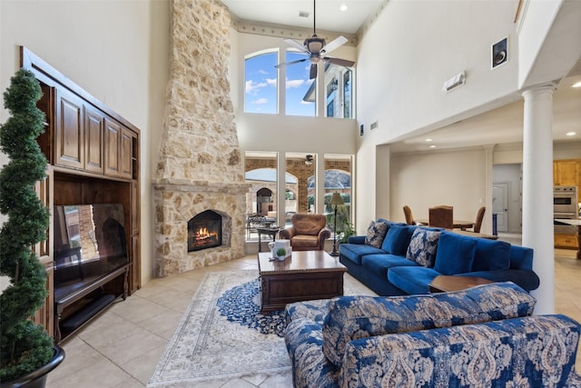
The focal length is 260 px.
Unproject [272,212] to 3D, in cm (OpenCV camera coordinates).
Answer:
(-49, 50, 731)

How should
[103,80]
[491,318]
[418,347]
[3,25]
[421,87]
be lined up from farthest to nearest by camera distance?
[421,87], [103,80], [3,25], [491,318], [418,347]

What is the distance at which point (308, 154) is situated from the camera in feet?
22.7

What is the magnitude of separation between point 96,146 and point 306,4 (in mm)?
5227

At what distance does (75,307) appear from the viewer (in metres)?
2.86

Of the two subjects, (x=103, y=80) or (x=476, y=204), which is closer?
(x=103, y=80)

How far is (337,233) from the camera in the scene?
6.50 meters

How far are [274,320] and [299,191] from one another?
5190mm

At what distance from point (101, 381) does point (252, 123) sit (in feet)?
17.9

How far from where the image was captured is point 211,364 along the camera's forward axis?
2094 millimetres

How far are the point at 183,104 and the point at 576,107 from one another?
6047 millimetres

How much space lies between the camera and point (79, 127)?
8.02 feet

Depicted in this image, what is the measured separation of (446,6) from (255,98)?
4.15m

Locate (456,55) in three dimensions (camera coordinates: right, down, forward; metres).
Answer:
(2.25, -1.88, 3.58)

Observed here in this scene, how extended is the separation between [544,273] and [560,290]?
70.9 inches

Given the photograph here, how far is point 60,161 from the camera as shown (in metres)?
2.17

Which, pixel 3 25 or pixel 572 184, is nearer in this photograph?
pixel 3 25

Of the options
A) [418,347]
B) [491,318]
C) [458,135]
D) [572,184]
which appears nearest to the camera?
[418,347]

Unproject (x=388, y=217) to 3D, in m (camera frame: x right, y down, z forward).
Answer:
(2.18, 0.53, 5.87)

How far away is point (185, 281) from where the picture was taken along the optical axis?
164 inches

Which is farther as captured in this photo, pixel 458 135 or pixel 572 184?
pixel 572 184

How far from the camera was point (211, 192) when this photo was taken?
5141mm

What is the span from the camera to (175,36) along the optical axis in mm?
4578
